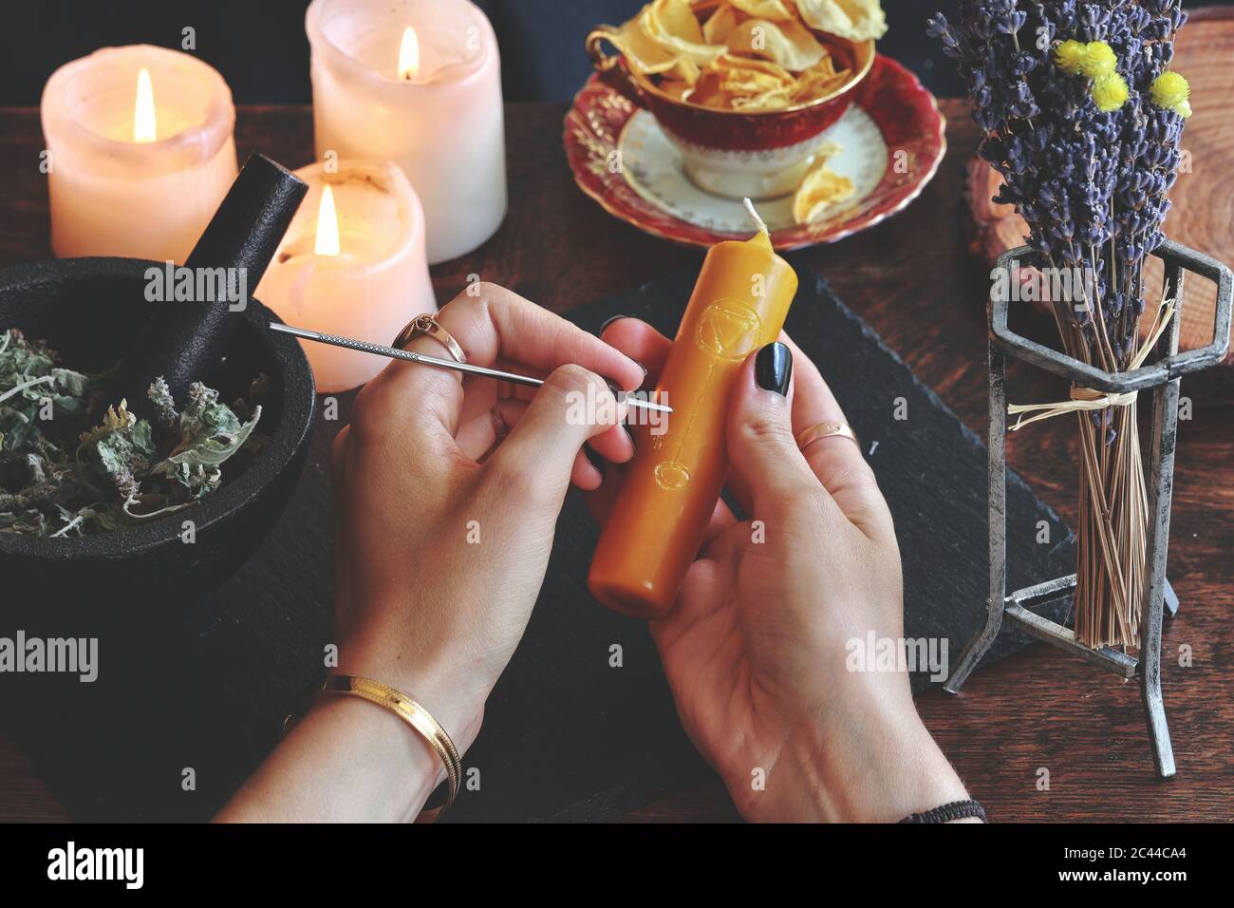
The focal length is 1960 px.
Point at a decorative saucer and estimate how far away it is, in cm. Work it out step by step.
Pixel: (708, 218)
Edge pixels: (575, 175), (945, 148)
Span in the image = sqrt((945 - 575)^2 + (175 - 148)^2) = 371 px
Physical span: about 15.5 cm
Depth = focal length * physical span / span in the image = 1960 * 15.5 / 371 = 81.9 cm
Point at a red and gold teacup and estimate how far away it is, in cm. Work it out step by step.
Pixel: (739, 134)
Edge pixels: (601, 77), (833, 123)
Span in the image = sqrt((833 - 601)^2 + (123 - 77)^2) = 237 px
Physical span: about 9.5 cm
Depth = focal length * physical span / span in the image = 1960 * 9.5 / 237 = 78.6 cm
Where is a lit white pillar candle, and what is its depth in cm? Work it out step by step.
Pixel: (352, 267)
Edge pixels: (332, 390), (366, 163)
Span in the image = sqrt((366 - 332)^2 + (390 - 163)^2) = 230 px
Physical span: about 8.6 cm
Depth = focal length * physical span / span in the image = 1960 * 8.6 / 230 = 73.3 cm
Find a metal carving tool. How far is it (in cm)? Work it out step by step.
Pixel: (440, 362)
Edge pixels: (271, 325), (670, 410)
Span in the image = sqrt((670 - 271)^2 + (410 - 325)^2) = 408 px
Physical span: about 13.2 cm
Depth = focal length * physical span / span in the image = 1960 * 13.2 / 408 = 63.4 cm
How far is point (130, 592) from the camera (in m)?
0.589
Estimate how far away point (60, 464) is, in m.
0.625
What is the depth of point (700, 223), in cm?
79.6
